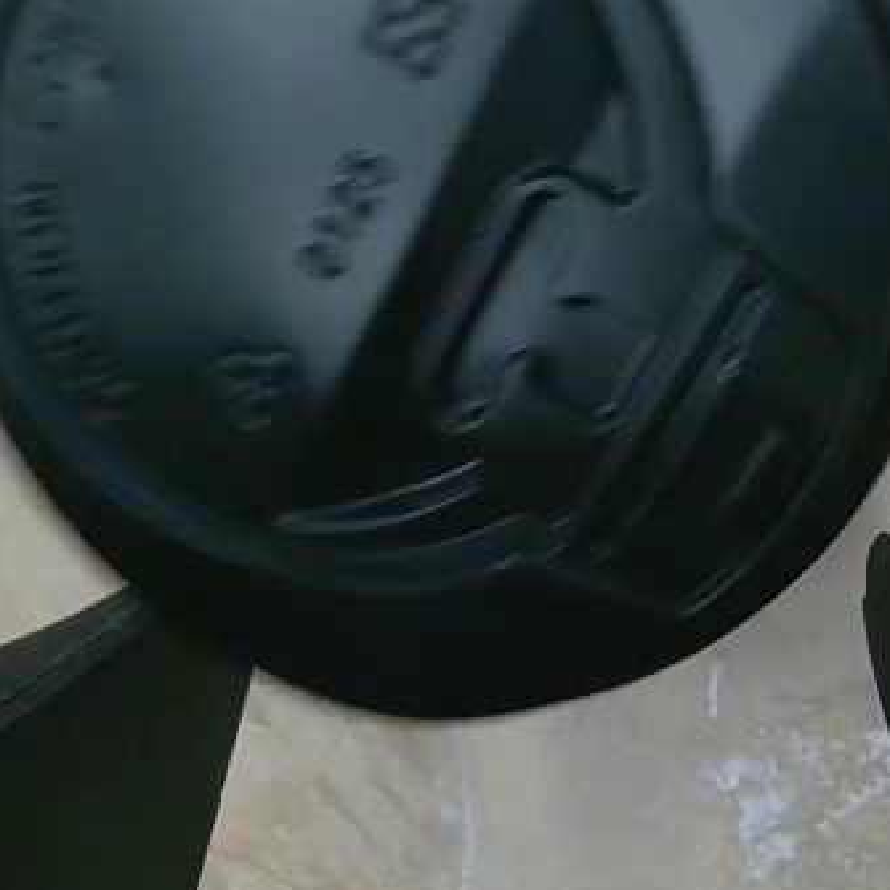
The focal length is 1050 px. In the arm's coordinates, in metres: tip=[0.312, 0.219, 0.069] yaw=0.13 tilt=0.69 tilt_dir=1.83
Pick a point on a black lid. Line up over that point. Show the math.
Black lid: pixel (450, 179)
Spot straight below the gripper: (558, 561)
Gap right in the image ~ -0.001 m
Gap up in the image ~ 0.051 m
Image right, in the arm's axes = (cos(yaw), sin(yaw)) = (cos(0.13), sin(0.13)) = (0.992, 0.130)
Image up, in the arm's axes = (-sin(yaw), cos(yaw)) = (-0.130, 0.992)
Move = gap right * image right + gap up * image up = -0.001 * (0.992, 0.130) + 0.051 * (-0.130, 0.992) = (-0.008, 0.050) m
Goal = tip + move = (0.312, 0.219) + (-0.008, 0.050) = (0.304, 0.269) m
Length of the move = sqrt((-0.008)**2 + 0.050**2) = 0.051 m
Already lined up (within 0.02 m)? 0.051 >= 0.02, so no
